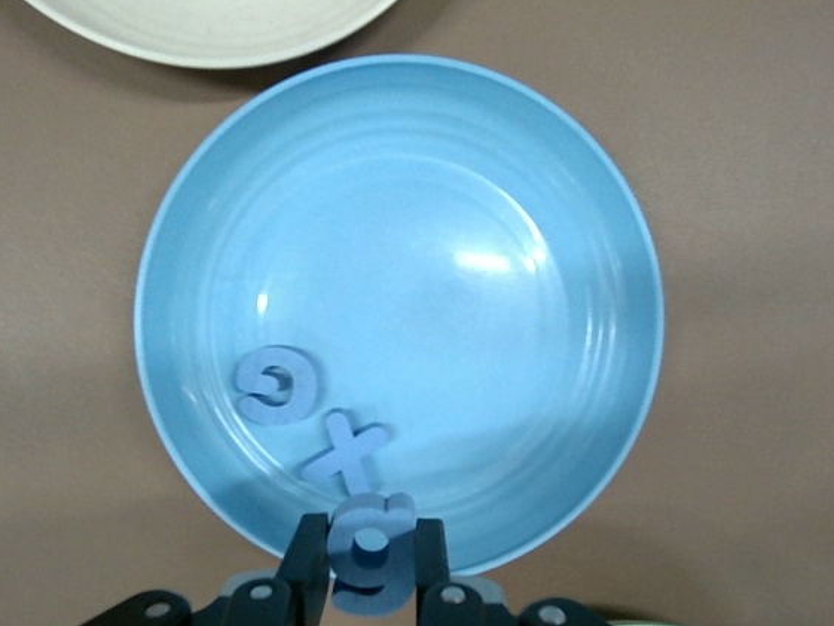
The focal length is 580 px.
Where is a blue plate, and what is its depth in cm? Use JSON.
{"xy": [582, 223], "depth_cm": 22.9}
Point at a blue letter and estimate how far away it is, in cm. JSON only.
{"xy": [370, 549], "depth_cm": 14.7}
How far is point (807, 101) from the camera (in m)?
0.248
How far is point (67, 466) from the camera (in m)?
0.231
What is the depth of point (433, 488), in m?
0.240
